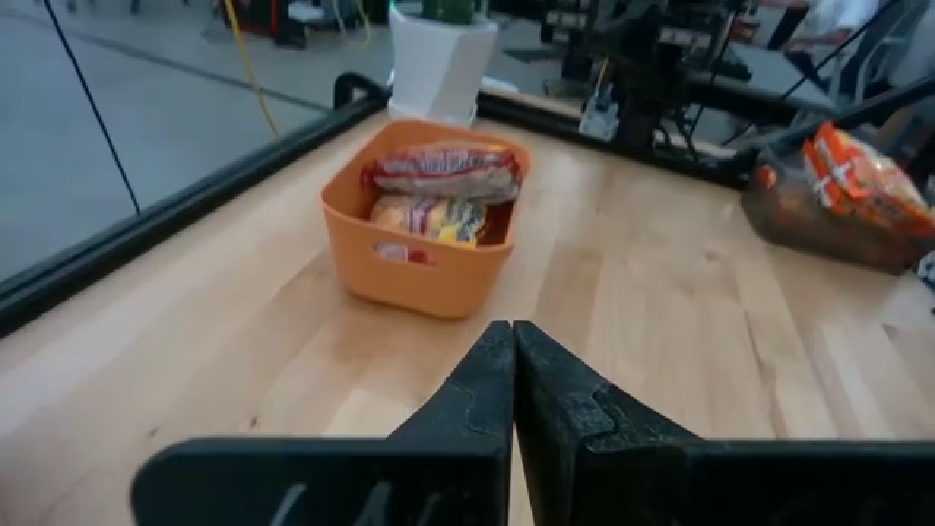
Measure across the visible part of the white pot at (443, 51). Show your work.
True size ≈ 11.5 cm
Edge pixels: (395, 61), (483, 72)
Size in pixels = √((483 − 395)² + (72 − 61)²) = 89 px
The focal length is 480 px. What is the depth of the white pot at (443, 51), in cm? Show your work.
Distance = focal length × true size / size in pixels = 480 × 11.5 / 89 = 62.0 cm
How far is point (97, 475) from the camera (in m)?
0.234
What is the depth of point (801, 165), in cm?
58.8
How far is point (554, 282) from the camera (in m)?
0.428
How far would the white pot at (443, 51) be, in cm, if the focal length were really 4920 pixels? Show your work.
Distance = focal length × true size / size in pixels = 4920 × 11.5 / 89 = 635.7 cm
